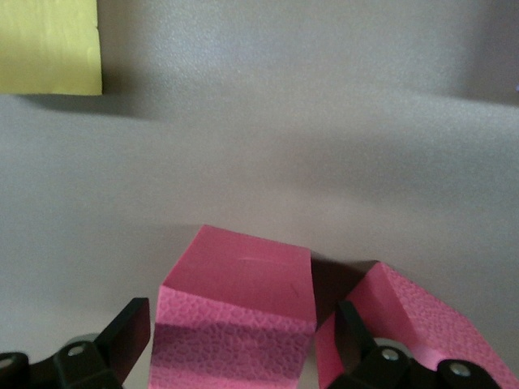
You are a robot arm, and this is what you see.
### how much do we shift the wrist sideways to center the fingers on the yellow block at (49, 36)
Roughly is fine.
Maybe 7 centimetres to the left.

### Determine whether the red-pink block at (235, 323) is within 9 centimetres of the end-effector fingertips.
yes

